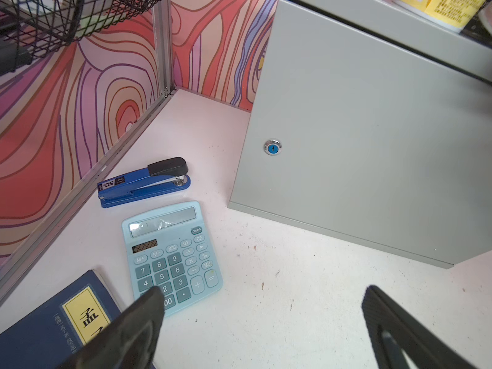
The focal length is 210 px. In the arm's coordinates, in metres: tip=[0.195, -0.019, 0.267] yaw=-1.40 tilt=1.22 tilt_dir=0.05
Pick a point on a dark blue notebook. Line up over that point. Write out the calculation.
Dark blue notebook: at (51, 333)
Where the gripper would land: (204, 354)
Error right in the image ≈ -0.180 m
Error up in the image ≈ 0.017 m
Image right, in the arm's axes = (cos(yaw), sin(yaw)) = (cos(-1.40), sin(-1.40)) = (0.170, -0.985)
Image up, in the arm's axes = (-sin(yaw), cos(yaw)) = (0.985, 0.170)
Move = error right * image right + error up * image up = -0.180 * (0.170, -0.985) + 0.017 * (0.985, 0.170) = (-0.014, 0.180) m
Target = tip + move = (0.195, -0.019) + (-0.014, 0.180) = (0.181, 0.161) m
Distance to move = sqrt((-0.014)^2 + 0.180^2) = 0.181 m
Lined up to begin with (within 0.02 m)? 0.181 >= 0.02, so no
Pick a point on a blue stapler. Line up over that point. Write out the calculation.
Blue stapler: at (161, 178)
Where the gripper would land: (204, 354)
Error right in the image ≈ -0.121 m
Error up in the image ≈ 0.236 m
Image right, in the arm's axes = (cos(yaw), sin(yaw)) = (cos(-1.40), sin(-1.40)) = (0.170, -0.985)
Image up, in the arm's axes = (-sin(yaw), cos(yaw)) = (0.985, 0.170)
Move = error right * image right + error up * image up = -0.121 * (0.170, -0.985) + 0.236 * (0.985, 0.170) = (0.212, 0.159) m
Target = tip + move = (0.195, -0.019) + (0.212, 0.159) = (0.407, 0.140) m
Distance to move = sqrt(0.212^2 + 0.159^2) = 0.265 m
Lined up to begin with (within 0.02 m)? 0.265 >= 0.02, so no
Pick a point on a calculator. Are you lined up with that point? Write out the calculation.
Calculator: at (170, 250)
Where the gripper would land: (204, 354)
Error right in the image ≈ -0.074 m
Error up in the image ≈ 0.117 m
Image right, in the arm's axes = (cos(yaw), sin(yaw)) = (cos(-1.40), sin(-1.40)) = (0.170, -0.985)
Image up, in the arm's axes = (-sin(yaw), cos(yaw)) = (0.985, 0.170)
Move = error right * image right + error up * image up = -0.074 * (0.170, -0.985) + 0.117 * (0.985, 0.170) = (0.103, 0.093) m
Target = tip + move = (0.195, -0.019) + (0.103, 0.093) = (0.298, 0.074) m
Distance to move = sqrt(0.103^2 + 0.093^2) = 0.139 m
Lined up (within 0.02 m)? 0.139 >= 0.02, so no
